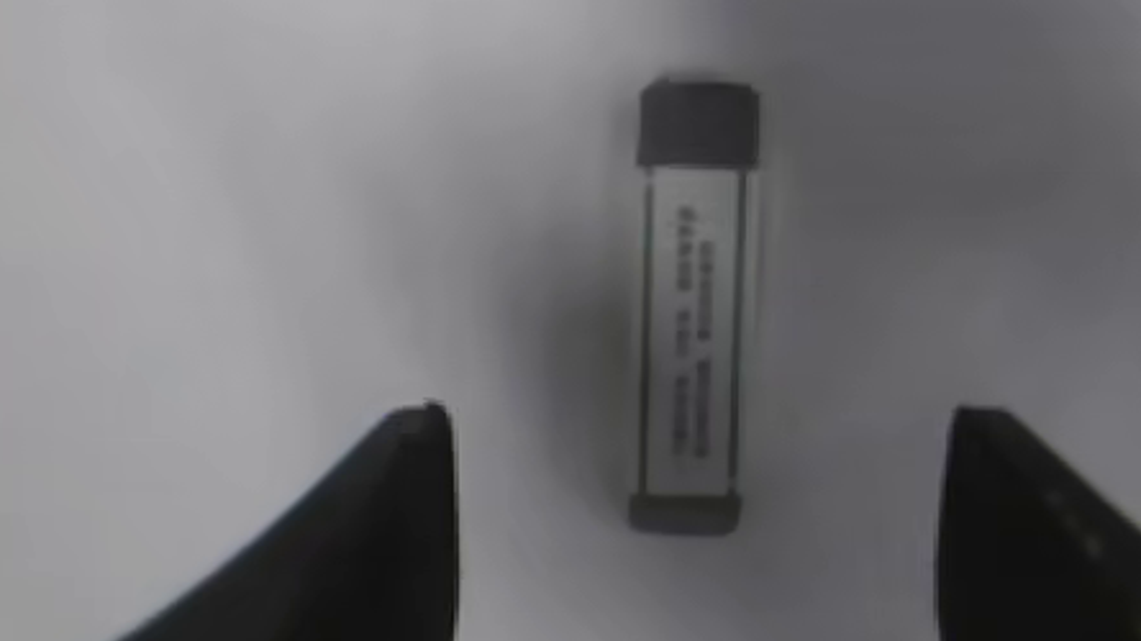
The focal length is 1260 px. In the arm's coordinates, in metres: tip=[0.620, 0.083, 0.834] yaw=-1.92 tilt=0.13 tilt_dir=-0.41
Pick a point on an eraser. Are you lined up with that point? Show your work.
Eraser: at (701, 298)
Spot straight below the gripper: (690, 350)
Gap right in the picture ~ 0.002 m
Gap up in the picture ~ 0.007 m
Picture right, in the arm's axes = (cos(yaw), sin(yaw)) = (cos(-1.92), sin(-1.92)) = (-0.342, -0.940)
Picture up, in the arm's axes = (-sin(yaw), cos(yaw)) = (0.940, -0.342)
Move = gap right * picture right + gap up * picture up = 0.002 * (-0.342, -0.940) + 0.007 * (0.940, -0.342) = (0.006, -0.004) m
New position = tip + move = (0.620, 0.083) + (0.006, -0.004) = (0.626, 0.079) m
Length of the move = sqrt(0.006**2 + (-0.004)**2) = 0.007 m
Lined up (within 0.02 m)? 0.007 < 0.02, so yes
